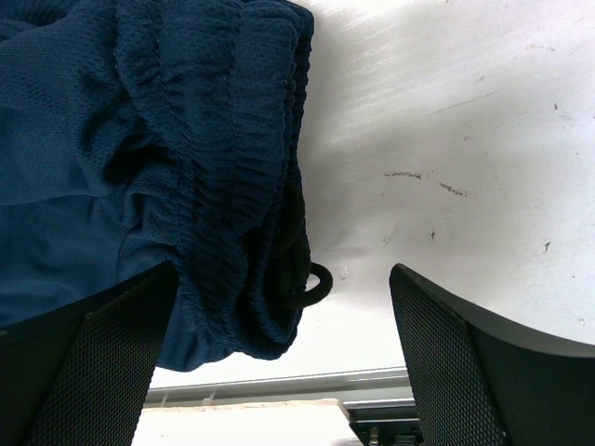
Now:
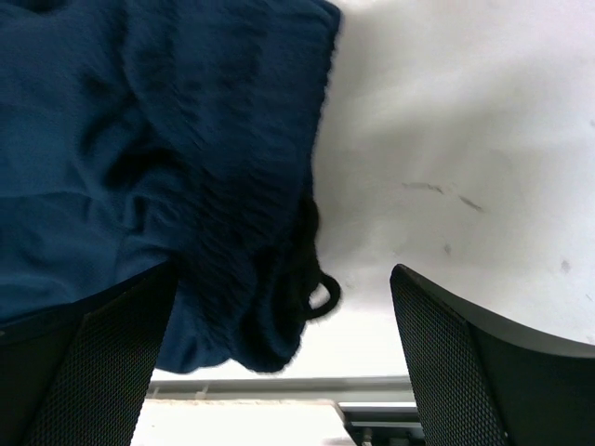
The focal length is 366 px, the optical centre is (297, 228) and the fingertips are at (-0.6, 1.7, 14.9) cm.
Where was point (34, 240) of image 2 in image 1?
[42, 246]
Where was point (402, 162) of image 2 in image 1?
[382, 154]
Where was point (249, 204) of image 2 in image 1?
[237, 191]
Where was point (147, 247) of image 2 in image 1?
[146, 244]
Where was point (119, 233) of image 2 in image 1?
[120, 234]
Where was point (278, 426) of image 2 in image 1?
[285, 430]
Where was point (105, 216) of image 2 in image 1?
[107, 217]
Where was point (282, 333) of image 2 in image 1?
[276, 318]
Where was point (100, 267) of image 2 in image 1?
[103, 269]
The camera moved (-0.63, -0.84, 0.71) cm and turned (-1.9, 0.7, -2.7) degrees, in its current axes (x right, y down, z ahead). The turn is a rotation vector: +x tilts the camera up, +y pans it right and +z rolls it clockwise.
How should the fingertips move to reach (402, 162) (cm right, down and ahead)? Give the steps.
In image 1: (382, 154)
Lens distortion: small
Without the rotation = (382, 154) rotated by (1.9, -0.7, 2.7) degrees = (382, 146)
Parallax in x = 382 - 402 = -20 px
Pixels from centre = 382 - 297 = 85 px
Depth = (focal length × move right - pixels from centre × move ahead) / parallax = (366 × (-0.63) - 85 × 0.71) / (-20) = (-230.58 - 60.35) / (-20) = -290.93 / (-20) = 14.5 cm
Right of the camera = (x - centre x) × depth / focal length = (402 - 297) × 14.5 / 366 = 4.2 cm
Down from the camera = (y - centre y) × depth / focal length = (162 - 228) × 14.5 / 366 = -2.6 cm
From the fingertips = (right, down, depth) - fingertips = (4.2, -2.6, 14.5) - (-0.6, 1.7, 14.9) = (4.8, -4.3, -0.4) cm
Between the fingers? no
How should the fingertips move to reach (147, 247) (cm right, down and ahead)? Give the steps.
In image 1: (146, 244)
Lens distortion: small
Without the rotation = (146, 244) rotated by (1.9, -0.7, 2.7) degrees = (141, 225)
Parallax in y = 225 - 247 = -22 px
Pixels from centre = 225 - 228 = -3 px
Depth = (focal length × move down - pixels from centre × move ahead) / parallax = (366 × (-0.84) - (-3) × 0.71) / (-22) = (-307.44 - (-2.13)) / (-22) = -305.31 / (-22) = 13.9 cm
Right of the camera = (x - centre x) × depth / focal length = (147 - 297) × 13.9 / 366 = -5.7 cm
Down from the camera = (y - centre y) × depth / focal length = (247 - 228) × 13.9 / 366 = 0.7 cm
From the fingertips = (right, down, depth) - fingertips = (-5.7, 0.7, 13.9) - (-0.6, 1.7, 14.9) = (-5.1, -1.0, -1.0) cm
Between the fingers? no
